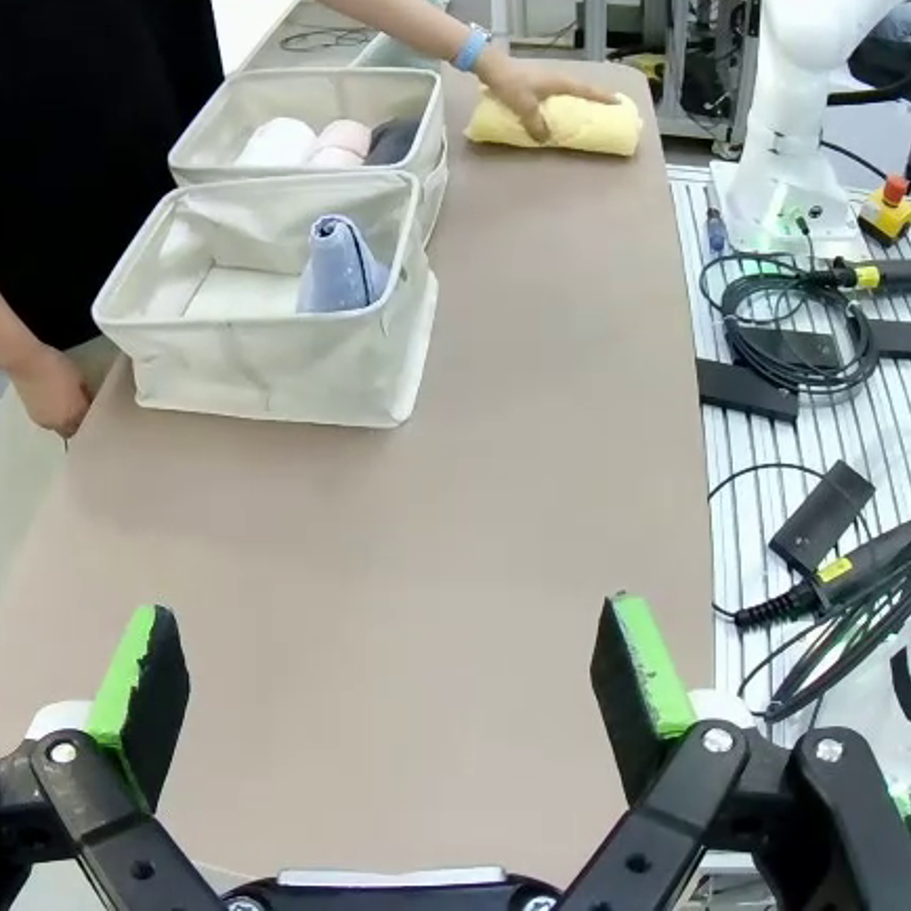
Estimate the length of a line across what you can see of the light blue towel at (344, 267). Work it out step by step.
Real size ≈ 7.4 cm
Opposite edges: (344, 217), (344, 309)
Apparent size = 309 − 217 = 92 px
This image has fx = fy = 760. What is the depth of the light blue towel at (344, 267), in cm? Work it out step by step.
Depth = focal length × real size / apparent size = 760 × 7.4 / 92 = 61.1 cm
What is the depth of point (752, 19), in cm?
220.2
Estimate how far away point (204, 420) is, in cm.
71.9
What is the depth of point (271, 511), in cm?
64.4
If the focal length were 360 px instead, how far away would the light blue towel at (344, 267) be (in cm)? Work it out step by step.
Depth = focal length × real size / apparent size = 360 × 7.4 / 92 = 29.0 cm
